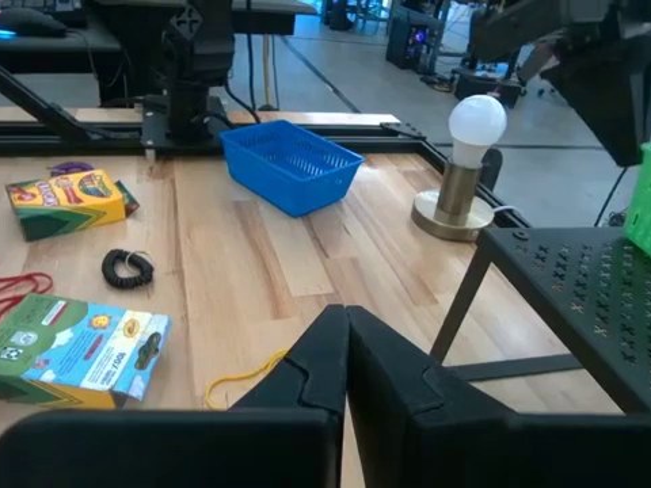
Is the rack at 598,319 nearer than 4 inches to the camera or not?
No.
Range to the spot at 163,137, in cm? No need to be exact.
59 centimetres.
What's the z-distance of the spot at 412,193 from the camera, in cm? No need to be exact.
61 centimetres.
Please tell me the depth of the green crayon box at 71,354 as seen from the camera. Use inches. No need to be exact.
11 inches.
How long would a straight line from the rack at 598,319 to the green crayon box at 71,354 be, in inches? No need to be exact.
12 inches.
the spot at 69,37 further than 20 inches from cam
Yes.
